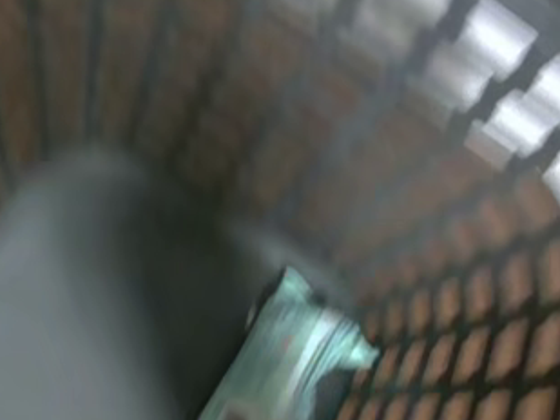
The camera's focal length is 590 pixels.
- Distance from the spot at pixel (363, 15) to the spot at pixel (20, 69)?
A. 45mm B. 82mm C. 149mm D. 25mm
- C. 149mm
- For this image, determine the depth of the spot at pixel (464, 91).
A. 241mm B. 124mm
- A. 241mm
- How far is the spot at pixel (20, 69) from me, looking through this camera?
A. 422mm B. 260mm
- B. 260mm
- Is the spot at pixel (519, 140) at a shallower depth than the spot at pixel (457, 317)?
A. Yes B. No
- A. Yes
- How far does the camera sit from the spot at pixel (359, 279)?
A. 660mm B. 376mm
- B. 376mm
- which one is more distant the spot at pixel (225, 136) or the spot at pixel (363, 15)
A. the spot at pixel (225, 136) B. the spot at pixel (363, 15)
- A. the spot at pixel (225, 136)
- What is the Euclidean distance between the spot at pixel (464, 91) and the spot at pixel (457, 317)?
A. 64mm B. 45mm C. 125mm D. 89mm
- C. 125mm
